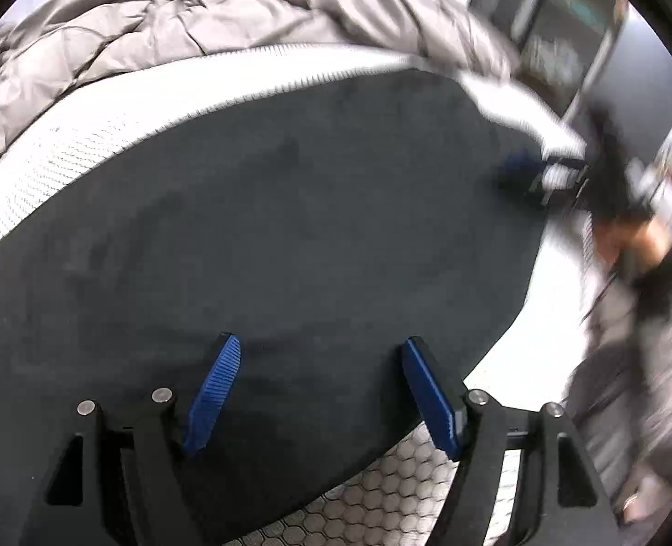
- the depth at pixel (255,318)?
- 4.9 inches
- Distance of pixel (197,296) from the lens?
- 4.9 inches
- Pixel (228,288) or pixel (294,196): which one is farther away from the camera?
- Pixel (294,196)
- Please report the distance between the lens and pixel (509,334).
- 6.3 inches
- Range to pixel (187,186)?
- 6.1 inches
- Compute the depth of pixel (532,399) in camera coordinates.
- 5.5 inches
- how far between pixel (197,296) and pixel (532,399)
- 8.3 inches
